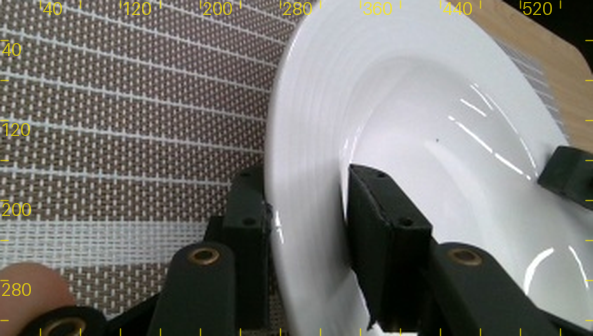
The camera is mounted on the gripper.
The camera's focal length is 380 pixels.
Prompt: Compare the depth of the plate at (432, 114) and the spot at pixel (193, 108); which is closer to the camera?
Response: the spot at pixel (193, 108)

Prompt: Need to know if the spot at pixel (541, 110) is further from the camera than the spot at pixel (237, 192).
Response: yes

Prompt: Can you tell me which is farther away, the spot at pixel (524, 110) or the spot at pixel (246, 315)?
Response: the spot at pixel (524, 110)

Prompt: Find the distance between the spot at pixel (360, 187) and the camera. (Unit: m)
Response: 0.088 m

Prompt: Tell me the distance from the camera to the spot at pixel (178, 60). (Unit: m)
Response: 0.123 m

